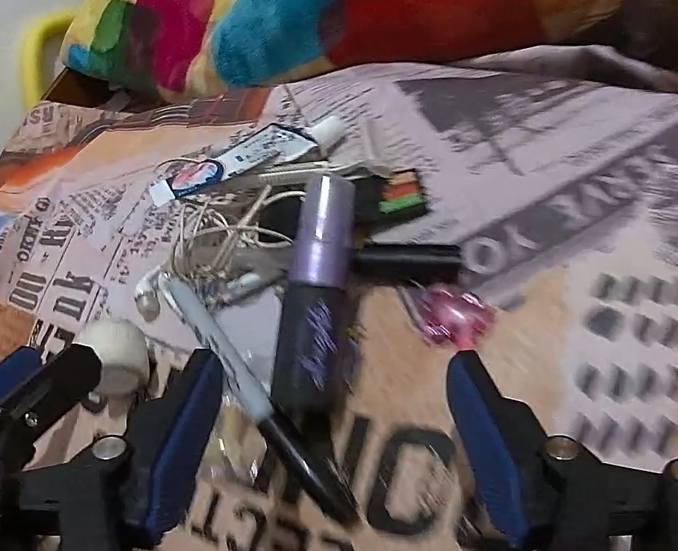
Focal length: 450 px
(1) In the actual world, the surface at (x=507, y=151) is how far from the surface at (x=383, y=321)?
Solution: Just about 3.7 inches.
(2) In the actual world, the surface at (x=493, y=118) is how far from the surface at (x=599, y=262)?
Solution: Just about 3.5 inches.
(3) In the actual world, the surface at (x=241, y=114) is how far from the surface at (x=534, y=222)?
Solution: Just about 7.9 inches.
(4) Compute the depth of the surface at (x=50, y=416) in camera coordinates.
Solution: Its depth is about 5.0 inches.
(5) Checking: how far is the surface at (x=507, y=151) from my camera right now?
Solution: 7.3 inches.
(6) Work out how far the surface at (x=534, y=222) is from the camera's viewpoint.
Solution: Maybe 6.6 inches.
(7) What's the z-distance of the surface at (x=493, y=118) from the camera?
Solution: It's about 7.8 inches away.
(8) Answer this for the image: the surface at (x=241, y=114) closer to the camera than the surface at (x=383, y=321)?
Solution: No
